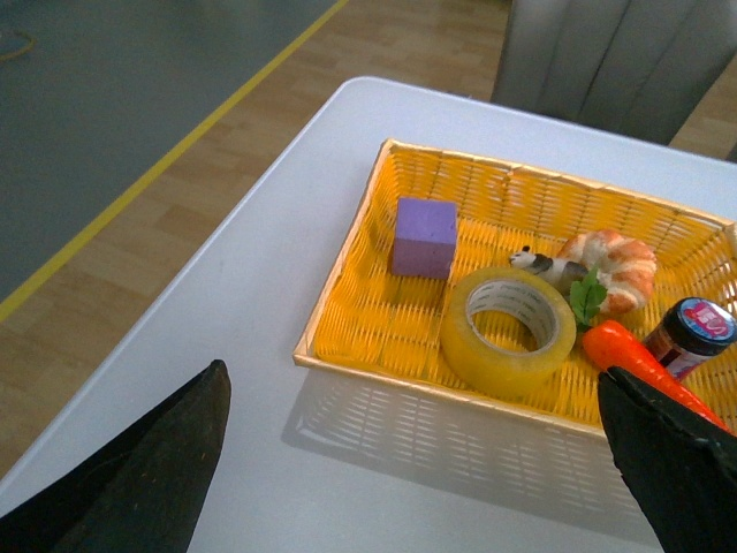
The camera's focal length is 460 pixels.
### If the image were flipped top-to-bottom, would the tape seen at (498,371) lie to the right or left of the small jar seen at (697,328)?
Left

### If this photo were printed across a two-page spread, which page would the small jar seen at (697,328) be on, left or right?
Right

### To make the centring error on the tape seen at (498,371) worse, should the camera be rotated left or right?
Left

